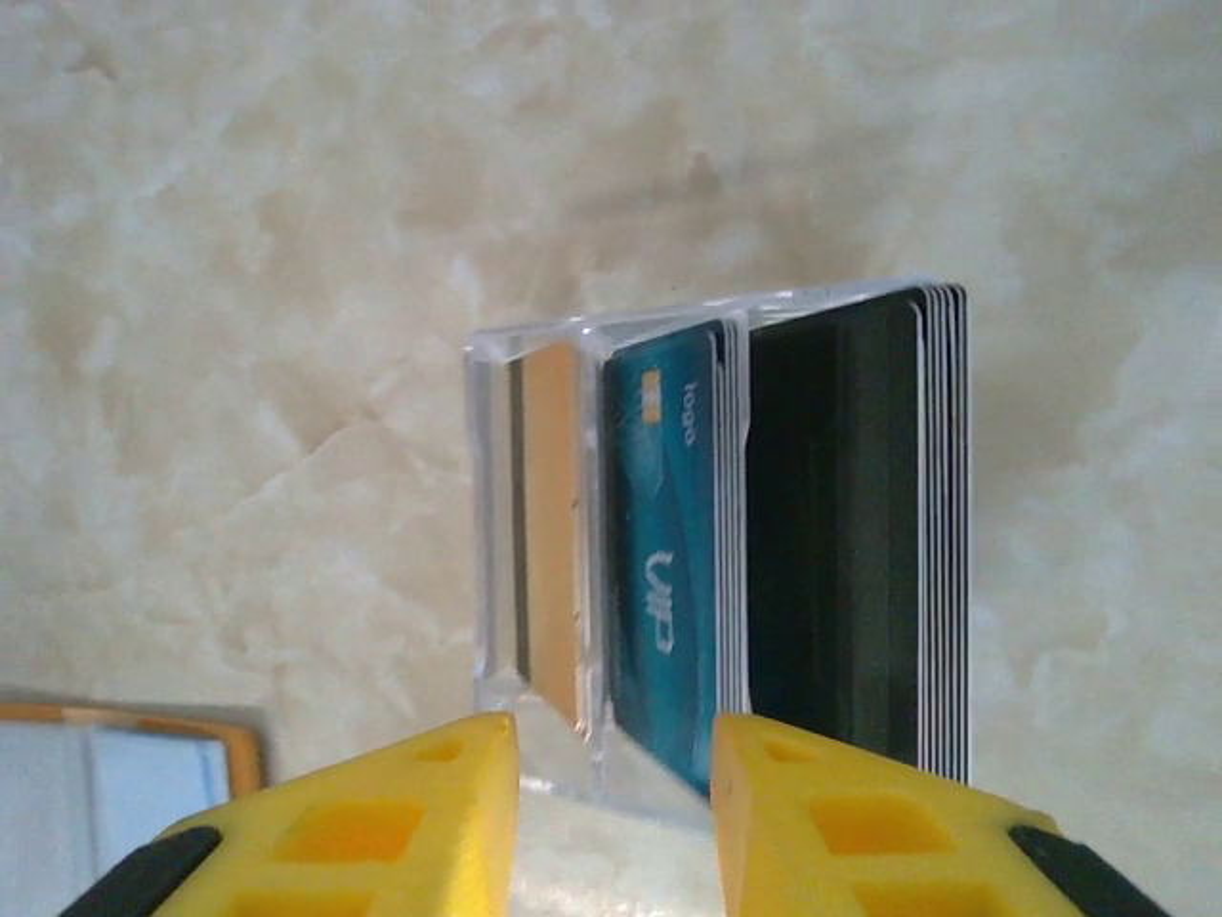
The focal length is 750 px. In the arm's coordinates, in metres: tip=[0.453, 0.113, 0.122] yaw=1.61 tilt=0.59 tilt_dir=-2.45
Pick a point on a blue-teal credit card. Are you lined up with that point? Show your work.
Blue-teal credit card: pixel (659, 381)
Going straight down, the gripper lands at: (717, 656)
Gap right in the picture ≈ -0.014 m
Gap up in the picture ≈ 0.053 m
Picture right, in the arm's axes = (cos(yaw), sin(yaw)) = (cos(1.61), sin(1.61)) = (-0.039, 0.999)
Picture up, in the arm's axes = (-sin(yaw), cos(yaw)) = (-0.999, -0.039)
Move = gap right × picture right + gap up × picture up = -0.014 × (-0.039, 0.999) + 0.053 × (-0.999, -0.039) = (-0.052, -0.016) m
Target = tip + move = (0.453, 0.113) + (-0.052, -0.016) = (0.401, 0.097) m
Length of the move = √((-0.052)² + (-0.016)²) = 0.054 m
Lined up (within 0.02 m)? 0.054 ≥ 0.02, so no
